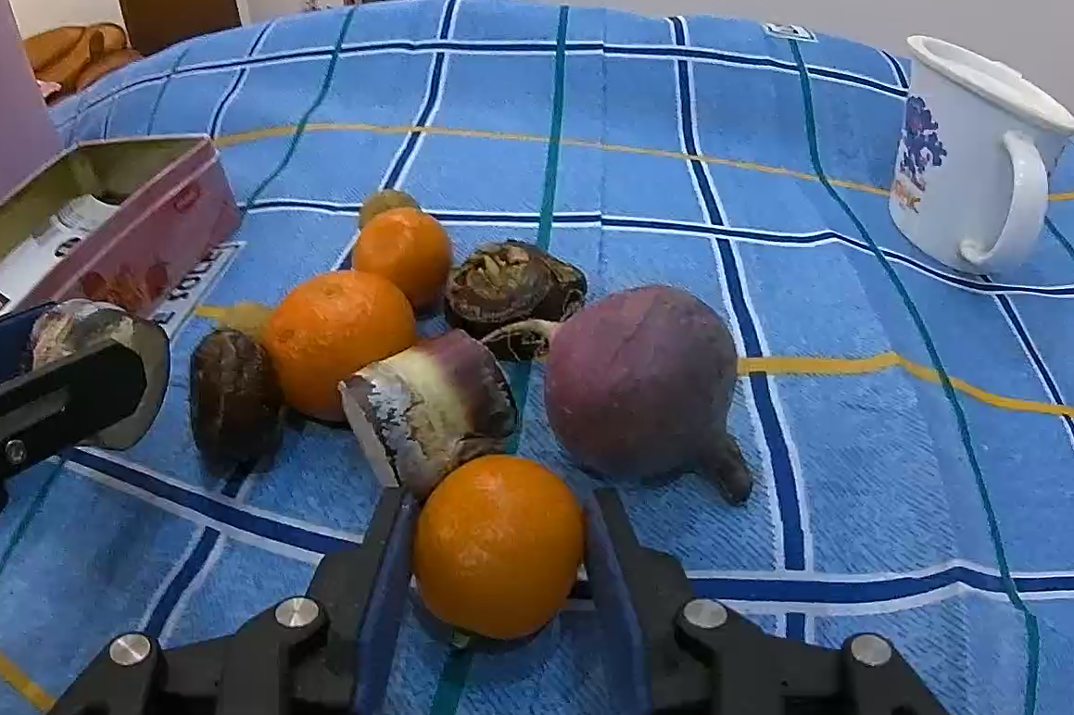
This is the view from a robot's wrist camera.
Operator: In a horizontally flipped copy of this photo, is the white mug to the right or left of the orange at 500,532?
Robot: left
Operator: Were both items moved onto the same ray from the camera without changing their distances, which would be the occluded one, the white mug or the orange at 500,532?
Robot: the white mug
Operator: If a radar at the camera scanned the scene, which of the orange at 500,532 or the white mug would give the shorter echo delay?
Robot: the orange
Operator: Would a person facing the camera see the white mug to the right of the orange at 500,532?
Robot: no
